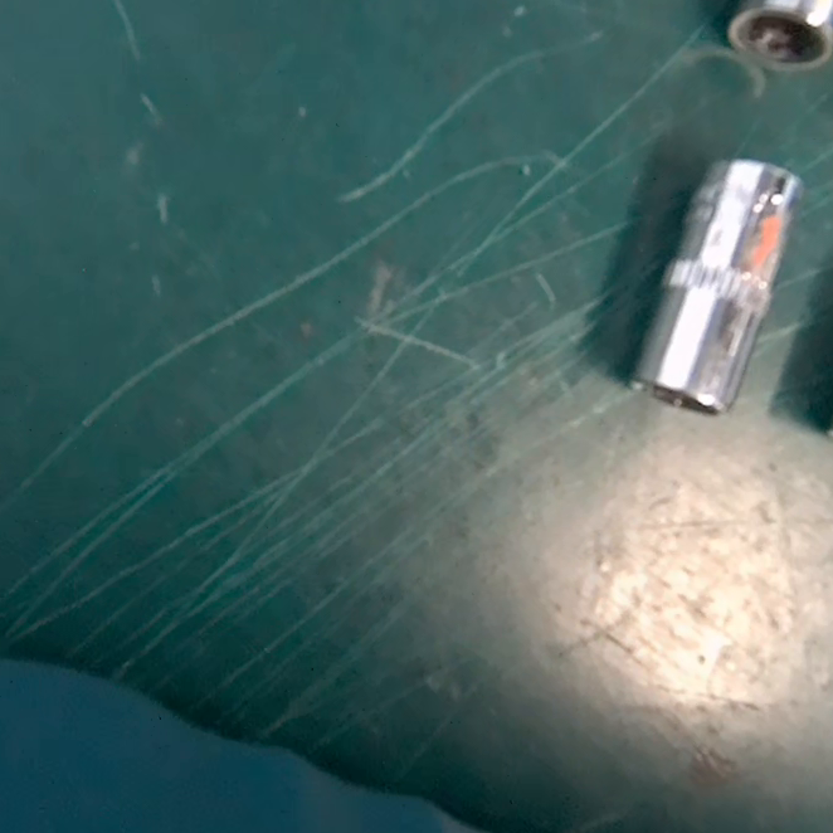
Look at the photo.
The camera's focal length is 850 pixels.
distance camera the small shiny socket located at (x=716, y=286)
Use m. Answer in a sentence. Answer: The small shiny socket located at (x=716, y=286) lies at roughly 0.096 m from the camera.
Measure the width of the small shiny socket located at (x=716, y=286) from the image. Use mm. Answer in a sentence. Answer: The width of the small shiny socket located at (x=716, y=286) is 12 mm.
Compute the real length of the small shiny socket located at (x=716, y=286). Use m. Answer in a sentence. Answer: Along its longest axis, the small shiny socket located at (x=716, y=286) measures 0.028 m.
